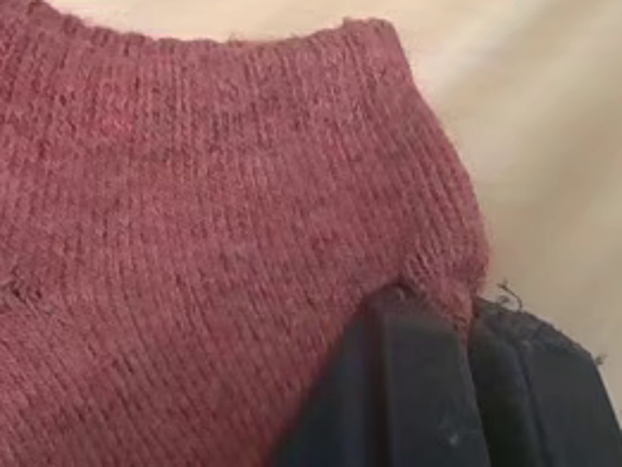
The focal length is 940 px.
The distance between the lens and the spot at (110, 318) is 105 mm.
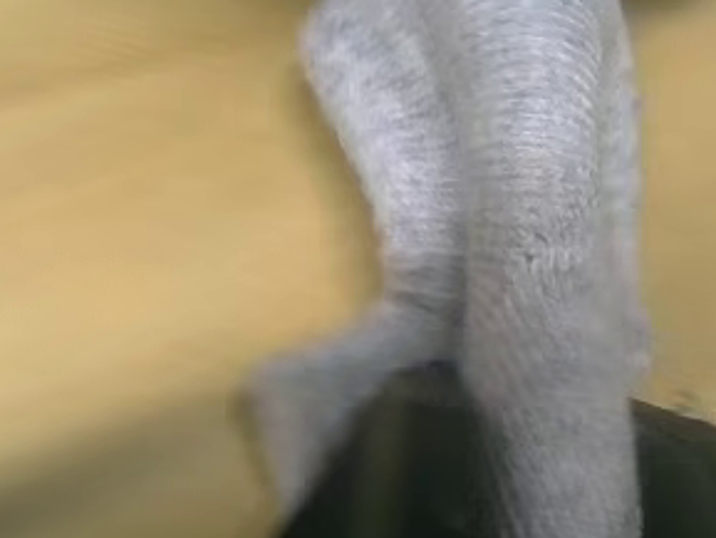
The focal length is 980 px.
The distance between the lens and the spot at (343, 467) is 72 mm.
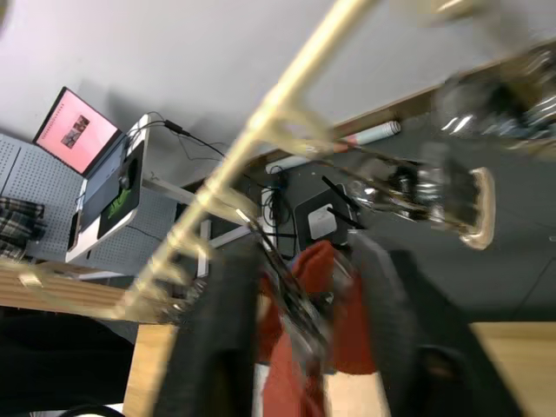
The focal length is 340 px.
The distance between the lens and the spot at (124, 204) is 1012 mm.
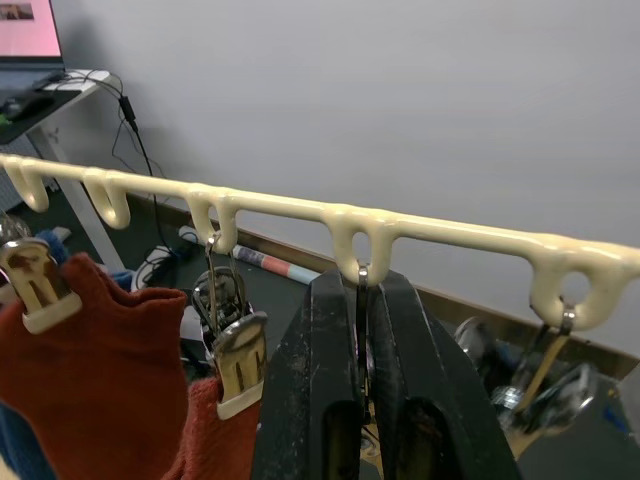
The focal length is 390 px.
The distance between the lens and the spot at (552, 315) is 81 mm.
